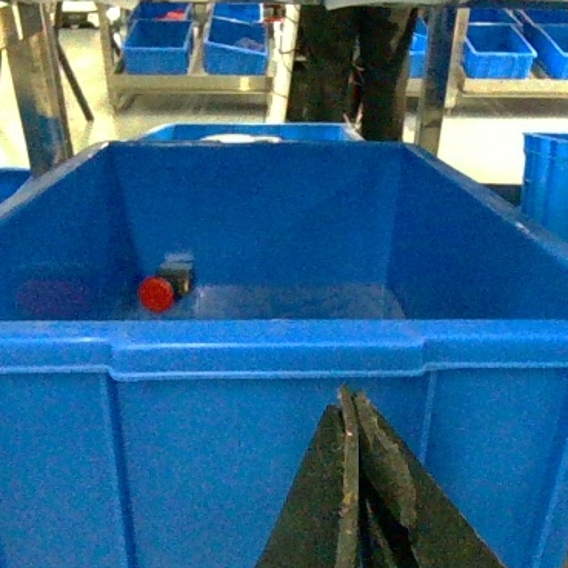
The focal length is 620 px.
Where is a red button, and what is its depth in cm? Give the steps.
Position in the image: (159, 293)
Edges: (142, 280), (170, 309)
Size in pixels = √((170 − 142)² + (309 − 280)²) = 40 px
Physical size ≈ 4.3 cm
Depth = focal length × physical size ÷ size in pixels = 620 × 4.3 ÷ 40 = 66.7 cm
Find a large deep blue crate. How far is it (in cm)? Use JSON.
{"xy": [251, 345], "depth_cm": 23.9}
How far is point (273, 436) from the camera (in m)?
0.27
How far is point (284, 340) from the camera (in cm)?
24.2
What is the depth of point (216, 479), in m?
0.28
